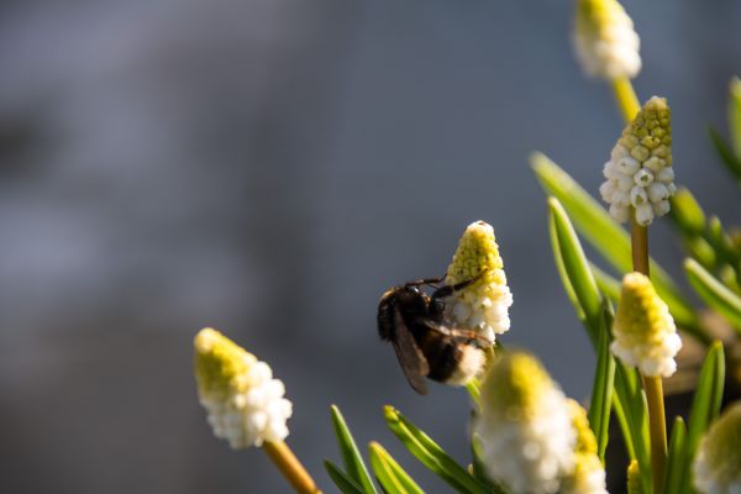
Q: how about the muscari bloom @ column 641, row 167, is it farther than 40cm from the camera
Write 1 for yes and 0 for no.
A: 0
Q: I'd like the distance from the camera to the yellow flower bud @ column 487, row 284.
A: 27.2cm.
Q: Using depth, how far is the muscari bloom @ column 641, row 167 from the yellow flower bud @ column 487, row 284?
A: 3.5cm.
